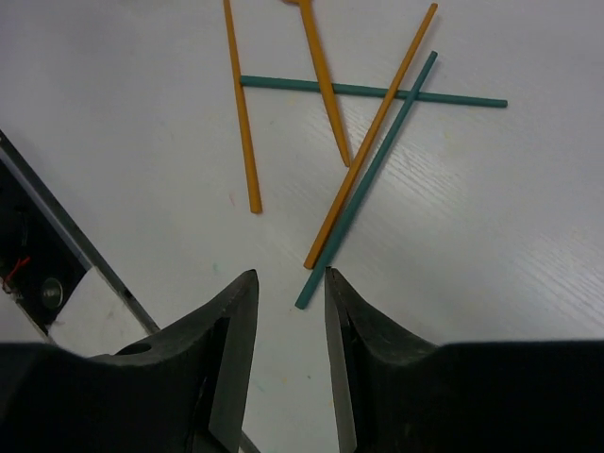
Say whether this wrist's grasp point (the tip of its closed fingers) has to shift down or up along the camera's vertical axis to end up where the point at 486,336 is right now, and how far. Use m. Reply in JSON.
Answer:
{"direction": "down", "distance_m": 0.044}

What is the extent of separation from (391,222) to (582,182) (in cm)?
10.7

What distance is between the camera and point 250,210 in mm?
281

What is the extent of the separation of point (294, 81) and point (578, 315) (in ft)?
0.754

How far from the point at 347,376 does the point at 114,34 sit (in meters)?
0.396

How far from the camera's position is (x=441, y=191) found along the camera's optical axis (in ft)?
0.757

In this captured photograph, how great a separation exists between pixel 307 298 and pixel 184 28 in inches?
9.81

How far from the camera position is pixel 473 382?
3.2cm

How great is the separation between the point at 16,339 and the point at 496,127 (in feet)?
1.574

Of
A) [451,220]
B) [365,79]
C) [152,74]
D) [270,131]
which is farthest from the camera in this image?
[152,74]

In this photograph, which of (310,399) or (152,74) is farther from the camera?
(152,74)

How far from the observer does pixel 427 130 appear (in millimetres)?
236

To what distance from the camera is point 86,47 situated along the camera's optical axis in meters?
0.361

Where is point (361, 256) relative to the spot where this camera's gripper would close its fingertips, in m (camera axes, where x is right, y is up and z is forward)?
(0.044, 0.001, 0.098)

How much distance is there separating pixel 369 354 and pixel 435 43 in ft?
0.769

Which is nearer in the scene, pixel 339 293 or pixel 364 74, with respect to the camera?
pixel 339 293

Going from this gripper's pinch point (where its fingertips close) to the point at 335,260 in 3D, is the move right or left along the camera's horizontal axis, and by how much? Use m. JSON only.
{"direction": "right", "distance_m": 0.027}

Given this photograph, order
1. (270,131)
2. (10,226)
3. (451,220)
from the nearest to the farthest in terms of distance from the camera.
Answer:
(451,220) → (270,131) → (10,226)

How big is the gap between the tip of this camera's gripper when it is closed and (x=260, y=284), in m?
0.130

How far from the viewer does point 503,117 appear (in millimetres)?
220

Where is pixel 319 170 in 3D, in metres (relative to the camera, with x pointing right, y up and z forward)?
(0.011, 0.041, 0.262)

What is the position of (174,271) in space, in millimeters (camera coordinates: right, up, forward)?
(-106, -34, 305)

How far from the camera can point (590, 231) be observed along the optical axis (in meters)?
0.201

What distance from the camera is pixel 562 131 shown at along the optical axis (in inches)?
8.19

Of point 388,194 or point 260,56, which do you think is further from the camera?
point 260,56

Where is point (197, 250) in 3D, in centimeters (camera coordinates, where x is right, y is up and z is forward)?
(-8.4, -1.7, 29.7)

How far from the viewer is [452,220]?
22.8cm
